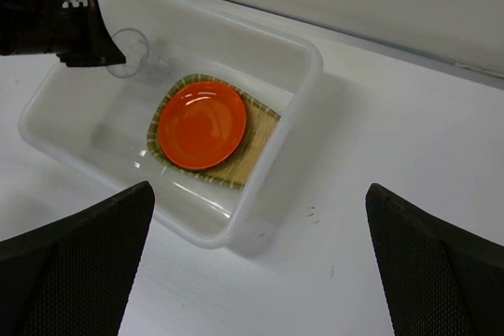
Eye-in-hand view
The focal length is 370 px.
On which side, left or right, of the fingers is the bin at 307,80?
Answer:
Right, that's it.
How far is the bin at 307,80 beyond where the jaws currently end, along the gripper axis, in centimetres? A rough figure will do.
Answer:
Approx. 31cm.
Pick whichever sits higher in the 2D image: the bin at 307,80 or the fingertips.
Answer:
In the 2D image, the bin at 307,80 appears higher than the fingertips.
